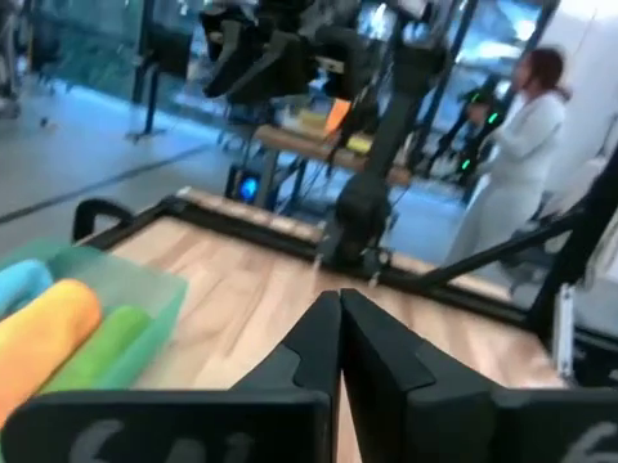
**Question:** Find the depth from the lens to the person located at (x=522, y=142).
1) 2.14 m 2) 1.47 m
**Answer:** 1)

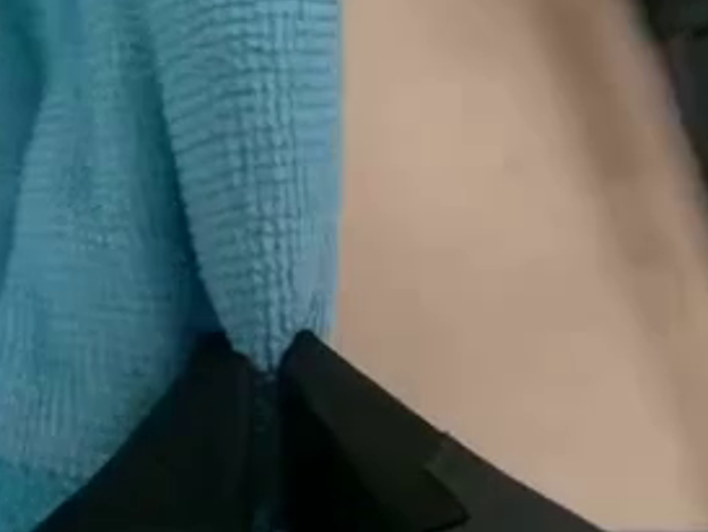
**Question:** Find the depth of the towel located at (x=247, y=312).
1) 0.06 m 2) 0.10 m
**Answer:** 2)

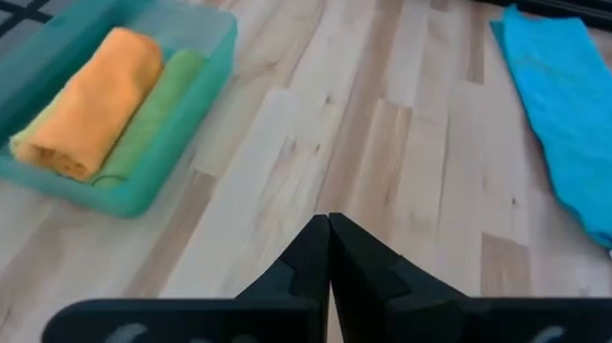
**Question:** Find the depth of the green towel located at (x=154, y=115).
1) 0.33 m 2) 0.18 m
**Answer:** 1)

